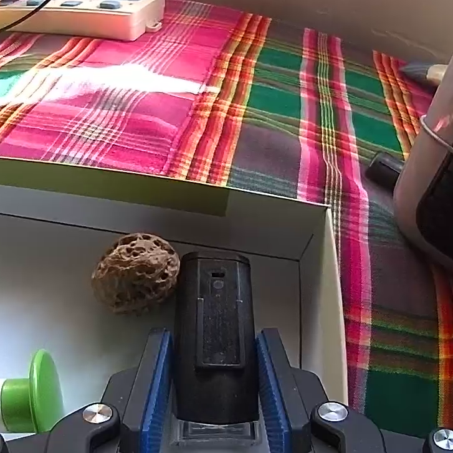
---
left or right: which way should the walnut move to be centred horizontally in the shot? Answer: right
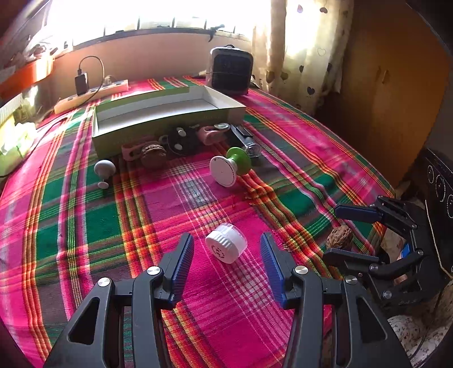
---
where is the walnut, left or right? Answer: right
